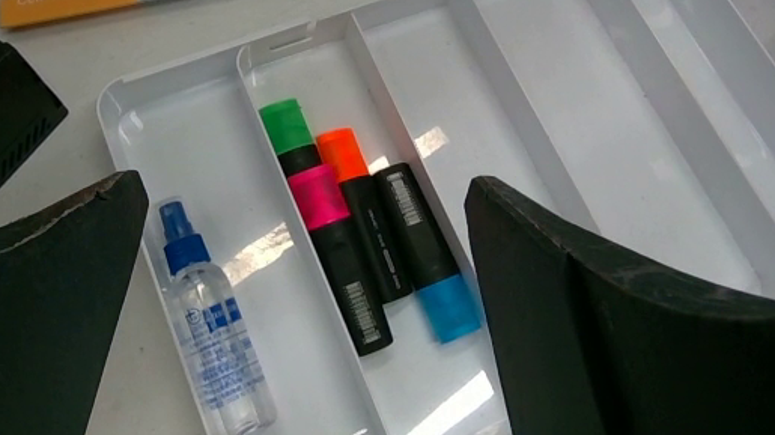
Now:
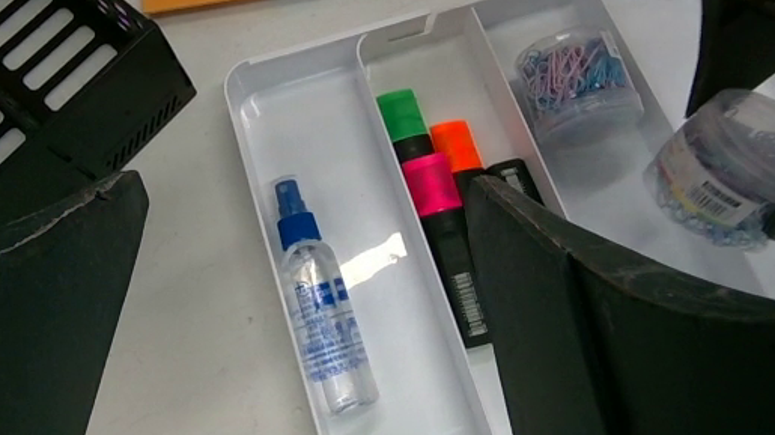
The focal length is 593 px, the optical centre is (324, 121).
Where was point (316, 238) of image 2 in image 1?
[205, 260]
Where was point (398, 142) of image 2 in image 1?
[283, 154]
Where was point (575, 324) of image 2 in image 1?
on the gripper
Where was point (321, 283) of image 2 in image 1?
[212, 306]
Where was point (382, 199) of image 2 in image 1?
[272, 212]
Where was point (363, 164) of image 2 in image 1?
[250, 178]
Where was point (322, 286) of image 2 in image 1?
[214, 309]
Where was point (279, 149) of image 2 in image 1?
[161, 168]
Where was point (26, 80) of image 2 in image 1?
out of view
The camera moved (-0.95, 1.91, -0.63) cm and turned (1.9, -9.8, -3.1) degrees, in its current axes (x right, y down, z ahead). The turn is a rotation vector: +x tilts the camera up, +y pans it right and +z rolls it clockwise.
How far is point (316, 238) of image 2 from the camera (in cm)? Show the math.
In image 1: (205, 260)
Lens distortion: small
With the camera's turn undone = (205, 260) rotated by (-1.9, 9.8, 3.1) degrees = (300, 274)
Parallax in y = 274 - 238 = 36 px
Pixels from centre = 274 - 121 = 153 px
Depth = (focal length · move down - pixels from centre · move ahead) / parallax = (593 · 1.91 - 153 · (-0.63)) / 36 = (1132.63 - (-96.39)) / 36 = 1229.02 / 36 = 34.1 cm
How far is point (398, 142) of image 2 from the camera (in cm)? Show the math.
In image 1: (283, 154)
Lens distortion: small
With the camera's turn undone = (283, 154) rotated by (-1.9, 9.8, 3.1) degrees = (382, 174)
Parallax in y = 174 - 142 = 32 px
Pixels from centre = 174 - 121 = 53 px
Depth = (focal length · move down - pixels from centre · move ahead) / parallax = (593 · 1.91 - 53 · (-0.63)) / 32 = (1132.63 - (-33.39)) / 32 = 1166.02 / 32 = 36.4 cm
